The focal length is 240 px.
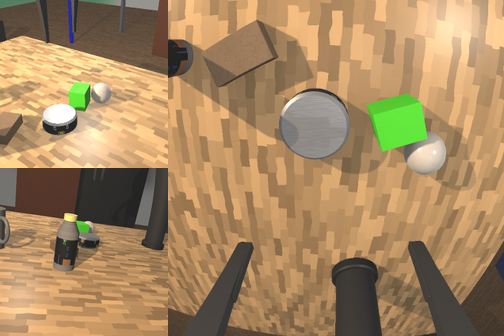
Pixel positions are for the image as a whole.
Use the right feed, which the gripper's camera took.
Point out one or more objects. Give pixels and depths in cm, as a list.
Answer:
- box (239, 53): 24.0 cm
- block (397, 121): 25.3 cm
- ball (425, 154): 27.2 cm
- can (314, 123): 27.4 cm

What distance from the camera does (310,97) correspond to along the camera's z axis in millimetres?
259

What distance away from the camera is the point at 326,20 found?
25.0 centimetres

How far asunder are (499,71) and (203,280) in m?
0.719

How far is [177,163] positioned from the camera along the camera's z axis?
1.097ft

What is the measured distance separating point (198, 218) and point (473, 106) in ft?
1.612

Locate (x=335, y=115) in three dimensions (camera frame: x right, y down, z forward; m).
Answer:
(0.000, -0.060, 0.269)

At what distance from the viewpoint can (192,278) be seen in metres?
0.478

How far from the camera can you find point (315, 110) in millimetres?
266

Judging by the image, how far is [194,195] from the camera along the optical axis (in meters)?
0.362

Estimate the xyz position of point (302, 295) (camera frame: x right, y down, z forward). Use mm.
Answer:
(-73, 286, 484)

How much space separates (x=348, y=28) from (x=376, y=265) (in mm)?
404

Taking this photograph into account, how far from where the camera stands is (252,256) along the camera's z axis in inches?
16.76

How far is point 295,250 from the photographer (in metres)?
0.415

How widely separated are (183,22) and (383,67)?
27.8cm
